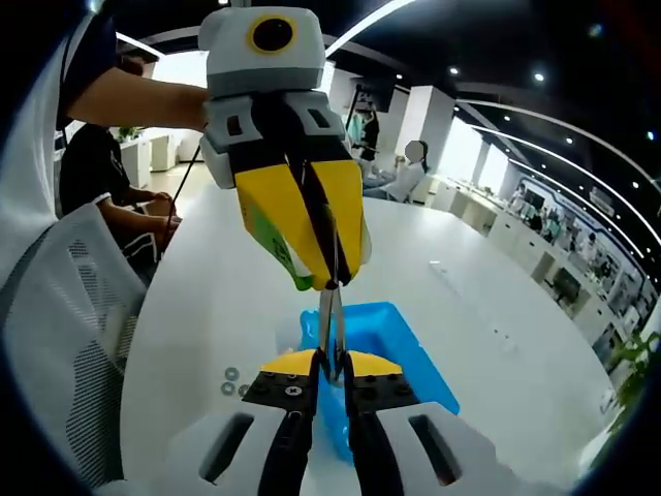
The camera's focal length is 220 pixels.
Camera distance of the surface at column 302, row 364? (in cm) 8.6
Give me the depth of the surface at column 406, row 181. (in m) 2.025
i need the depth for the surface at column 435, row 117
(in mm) 3306
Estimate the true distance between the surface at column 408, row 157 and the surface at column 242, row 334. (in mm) 2232
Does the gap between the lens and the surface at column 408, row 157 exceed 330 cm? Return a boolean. false
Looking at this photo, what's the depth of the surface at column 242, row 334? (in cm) 23.6
